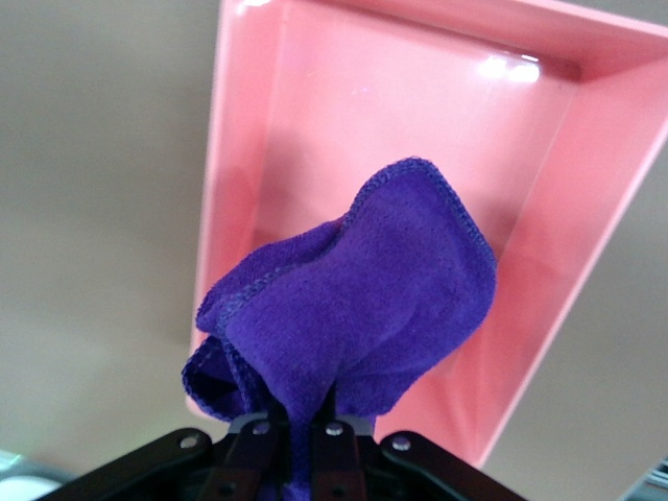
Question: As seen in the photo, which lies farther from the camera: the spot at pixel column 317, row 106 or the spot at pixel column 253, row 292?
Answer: The spot at pixel column 317, row 106

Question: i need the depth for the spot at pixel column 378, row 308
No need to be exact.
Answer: 0.16 m

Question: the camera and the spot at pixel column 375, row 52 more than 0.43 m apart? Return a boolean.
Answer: False

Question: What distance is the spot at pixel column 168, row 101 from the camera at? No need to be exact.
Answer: 0.32 m

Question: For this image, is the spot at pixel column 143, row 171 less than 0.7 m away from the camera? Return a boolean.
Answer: True

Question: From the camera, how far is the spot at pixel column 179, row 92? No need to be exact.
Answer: 0.32 m

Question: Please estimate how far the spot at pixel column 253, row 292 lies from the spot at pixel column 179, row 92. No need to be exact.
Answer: 0.23 m

